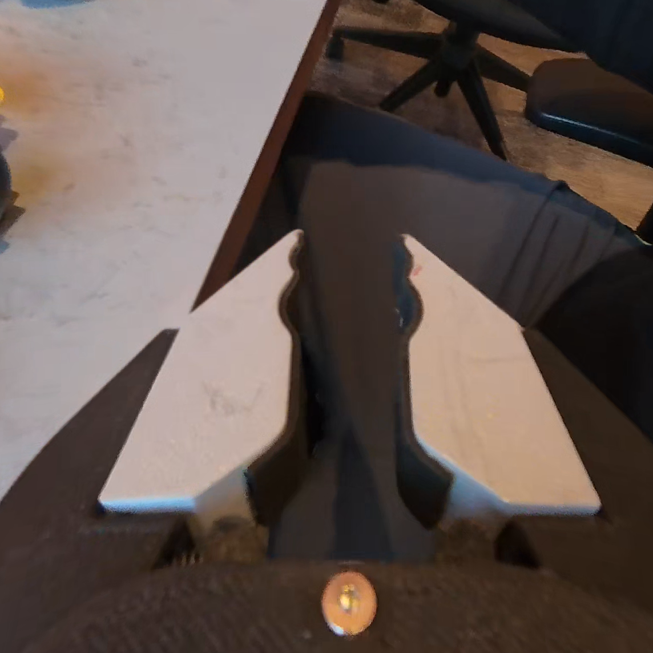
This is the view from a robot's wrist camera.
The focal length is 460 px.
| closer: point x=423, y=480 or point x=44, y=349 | point x=423, y=480 |
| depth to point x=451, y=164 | 32.4 cm |
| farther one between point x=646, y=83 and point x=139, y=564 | point x=646, y=83 |
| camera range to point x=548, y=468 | 6.8 cm |
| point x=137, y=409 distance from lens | 8.0 cm |
